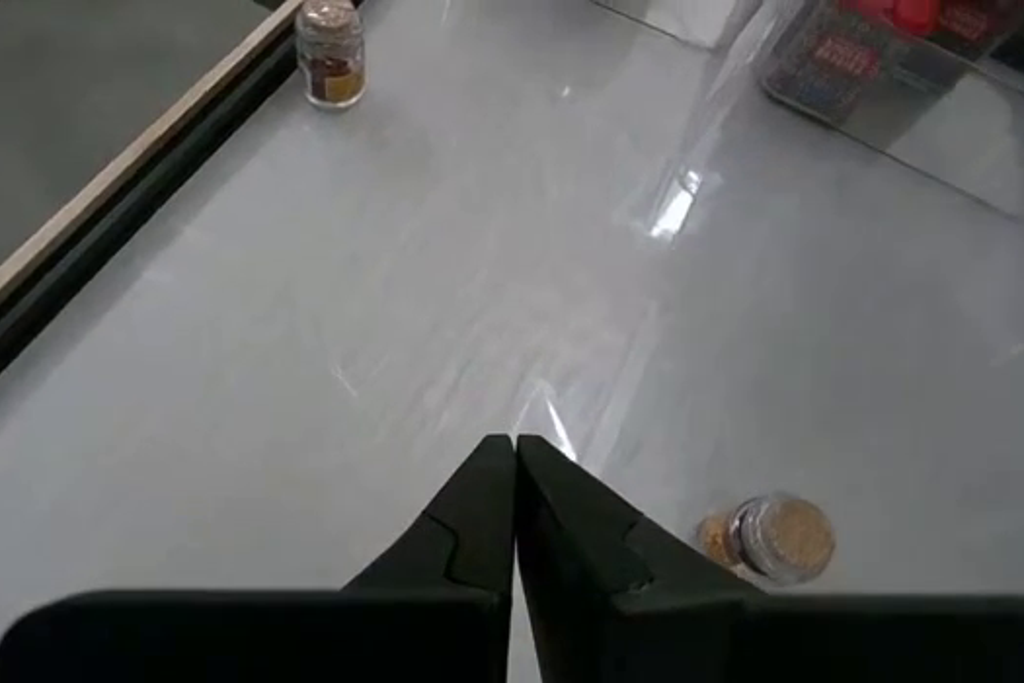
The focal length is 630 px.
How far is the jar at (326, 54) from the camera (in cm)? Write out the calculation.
Physical span ≈ 3.9 cm
Edges: (299, 54), (363, 54)
Apparent span = 363 − 299 = 64 px
Depth = focal length × physical span ÷ apparent span = 630 × 3.9 ÷ 64 = 38.4 cm
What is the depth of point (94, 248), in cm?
33.7
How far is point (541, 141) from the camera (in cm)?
42.2
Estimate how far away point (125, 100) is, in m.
1.46
